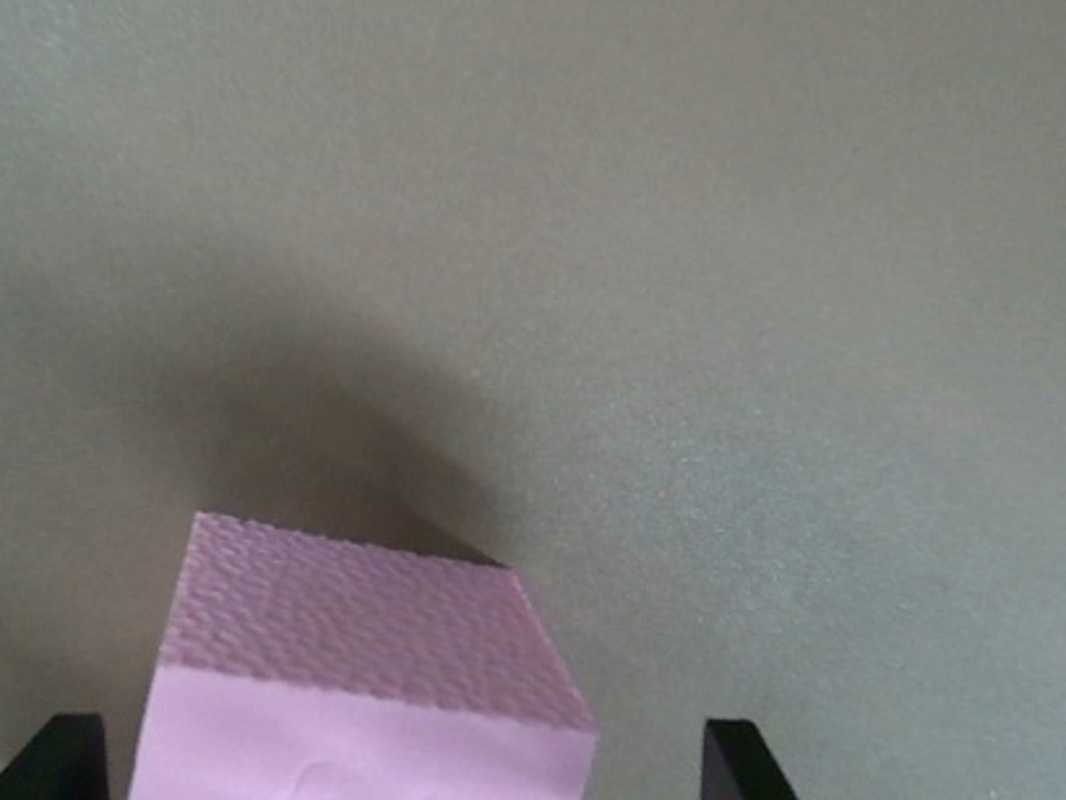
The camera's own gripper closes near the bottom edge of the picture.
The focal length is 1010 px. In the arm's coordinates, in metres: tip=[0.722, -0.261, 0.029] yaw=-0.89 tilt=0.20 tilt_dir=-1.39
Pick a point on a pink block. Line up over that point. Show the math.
Pink block: pixel (368, 736)
Where the gripper would land: (403, 776)
Offset right in the picture ~ -0.007 m
Offset up in the picture ~ 0.023 m
Picture right, in the arm's axes = (cos(yaw), sin(yaw)) = (cos(-0.89), sin(-0.89)) = (0.629, -0.777)
Picture up, in the arm's axes = (-sin(yaw), cos(yaw)) = (0.777, 0.629)
Move = offset right * picture right + offset up * picture up = -0.007 * (0.629, -0.777) + 0.023 * (0.777, 0.629) = (0.013, 0.020) m
Target = tip + move = (0.722, -0.261) + (0.013, 0.020) = (0.735, -0.241) m
Length of the move = sqrt(0.013**2 + 0.020**2) = 0.024 m
Lined up already (within 0.02 m)? 0.024 >= 0.02, so no
